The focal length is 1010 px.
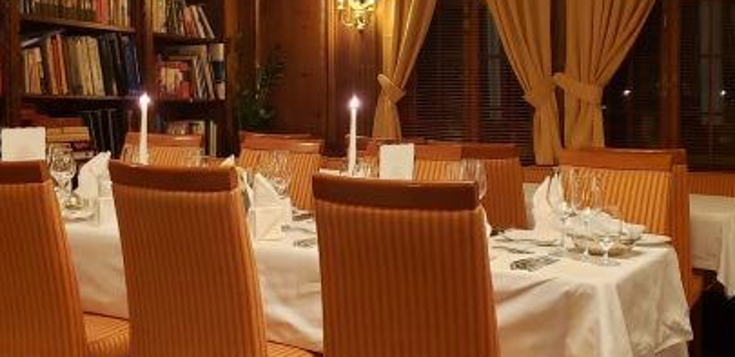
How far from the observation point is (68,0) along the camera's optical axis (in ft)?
17.4

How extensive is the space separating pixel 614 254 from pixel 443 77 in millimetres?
3945

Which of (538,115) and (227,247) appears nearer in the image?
(227,247)

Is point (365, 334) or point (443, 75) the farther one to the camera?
point (443, 75)

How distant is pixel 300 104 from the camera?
685 centimetres

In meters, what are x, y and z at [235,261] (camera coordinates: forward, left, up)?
(2.40, 0.31, -0.20)

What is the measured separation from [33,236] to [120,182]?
0.30 m

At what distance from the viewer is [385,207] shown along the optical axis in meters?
2.10

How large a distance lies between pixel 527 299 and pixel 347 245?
0.50 m

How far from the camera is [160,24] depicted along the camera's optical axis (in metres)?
6.15

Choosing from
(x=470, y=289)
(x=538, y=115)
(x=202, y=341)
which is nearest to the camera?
(x=470, y=289)

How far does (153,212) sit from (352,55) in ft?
14.1

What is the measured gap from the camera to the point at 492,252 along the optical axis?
9.01 ft

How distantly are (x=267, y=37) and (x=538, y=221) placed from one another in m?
4.14

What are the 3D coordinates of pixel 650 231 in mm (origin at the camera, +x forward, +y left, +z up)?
(3437, -944, -174)

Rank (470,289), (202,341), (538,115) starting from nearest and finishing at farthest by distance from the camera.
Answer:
(470,289) < (202,341) < (538,115)

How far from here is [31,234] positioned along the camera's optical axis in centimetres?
260

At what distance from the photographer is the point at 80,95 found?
5379mm

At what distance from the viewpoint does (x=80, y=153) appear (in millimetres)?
5408

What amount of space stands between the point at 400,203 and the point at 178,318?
2.44 ft

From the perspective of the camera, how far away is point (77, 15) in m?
5.37

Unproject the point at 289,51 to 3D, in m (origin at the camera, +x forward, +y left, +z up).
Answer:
(6.85, 0.53, 0.86)
